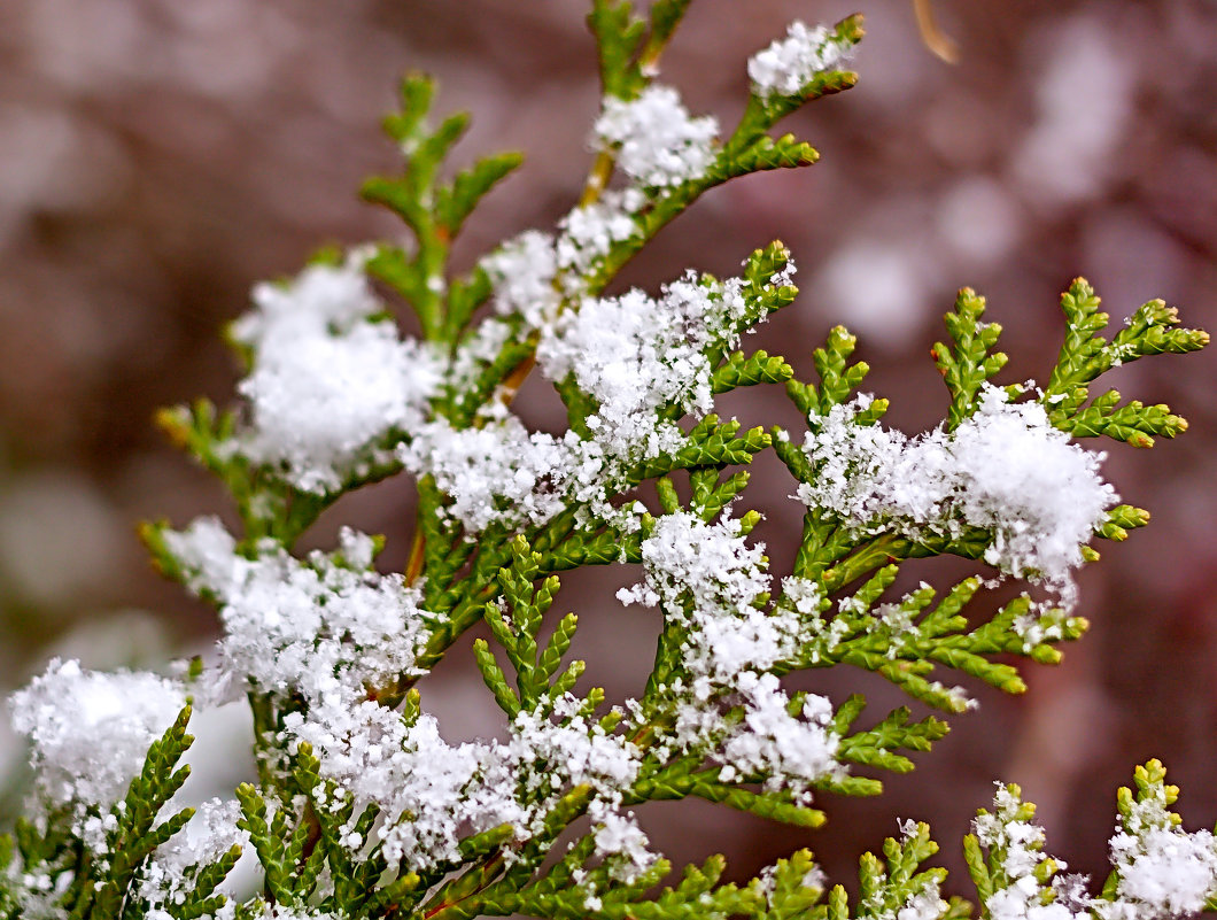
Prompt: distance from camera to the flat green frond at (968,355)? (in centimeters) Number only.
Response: 10.7

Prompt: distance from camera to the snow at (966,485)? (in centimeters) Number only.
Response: 10.0

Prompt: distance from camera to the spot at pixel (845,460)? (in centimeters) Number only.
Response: 10.4

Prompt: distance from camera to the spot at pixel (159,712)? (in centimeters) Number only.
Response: 10.7

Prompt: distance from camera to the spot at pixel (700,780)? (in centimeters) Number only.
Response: 10.0

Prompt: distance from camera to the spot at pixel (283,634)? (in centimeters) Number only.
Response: 10.6

